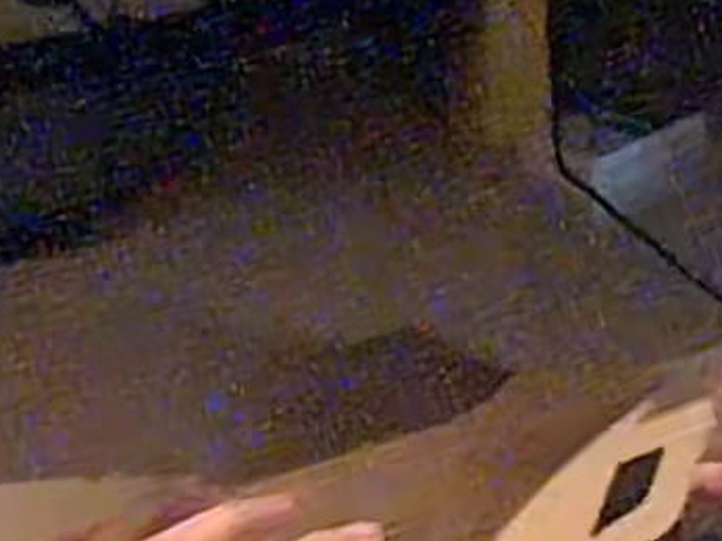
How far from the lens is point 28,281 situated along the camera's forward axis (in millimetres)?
699

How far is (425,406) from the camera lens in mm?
675

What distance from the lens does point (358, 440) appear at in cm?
68.5

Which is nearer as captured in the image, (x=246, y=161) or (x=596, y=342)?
(x=596, y=342)

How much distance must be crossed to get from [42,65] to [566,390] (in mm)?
340

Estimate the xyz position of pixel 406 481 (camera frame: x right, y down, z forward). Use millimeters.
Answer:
(24, 113, 667)

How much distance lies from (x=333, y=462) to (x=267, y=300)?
10.0 cm

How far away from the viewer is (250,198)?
2.296ft

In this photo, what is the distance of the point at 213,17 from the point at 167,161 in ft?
0.283

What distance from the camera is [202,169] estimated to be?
2.308 feet

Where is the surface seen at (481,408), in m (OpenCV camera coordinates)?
(0.064, 0.073, 0.658)

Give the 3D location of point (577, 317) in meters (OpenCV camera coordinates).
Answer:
(0.111, 0.024, 0.633)

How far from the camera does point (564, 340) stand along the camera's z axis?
2.091ft

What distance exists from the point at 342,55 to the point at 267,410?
0.205 meters

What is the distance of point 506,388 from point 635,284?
9.0cm

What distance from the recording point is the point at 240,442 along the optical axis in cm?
69.2

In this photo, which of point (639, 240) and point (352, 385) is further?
point (352, 385)

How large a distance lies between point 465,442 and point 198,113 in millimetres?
237

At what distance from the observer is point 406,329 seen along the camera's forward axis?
0.685 metres

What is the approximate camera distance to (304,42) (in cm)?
68.3

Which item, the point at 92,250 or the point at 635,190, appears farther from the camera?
the point at 92,250
